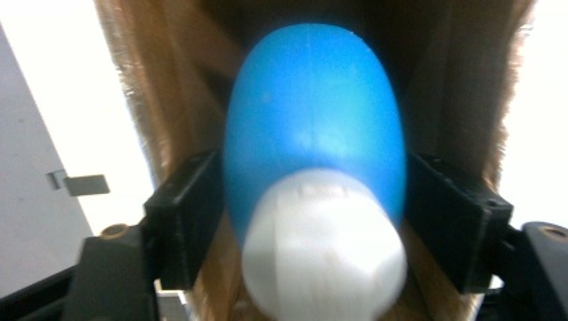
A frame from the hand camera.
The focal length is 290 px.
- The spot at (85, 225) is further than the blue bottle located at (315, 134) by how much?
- 1000 mm
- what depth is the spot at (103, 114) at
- 263 mm
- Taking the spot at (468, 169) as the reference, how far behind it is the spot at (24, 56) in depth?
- 168 mm
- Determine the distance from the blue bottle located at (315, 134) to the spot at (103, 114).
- 260 mm
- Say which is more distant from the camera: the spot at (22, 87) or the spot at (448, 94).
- the spot at (22, 87)
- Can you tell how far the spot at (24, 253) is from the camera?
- 1140 mm
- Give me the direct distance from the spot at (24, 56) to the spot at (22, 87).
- 871 mm
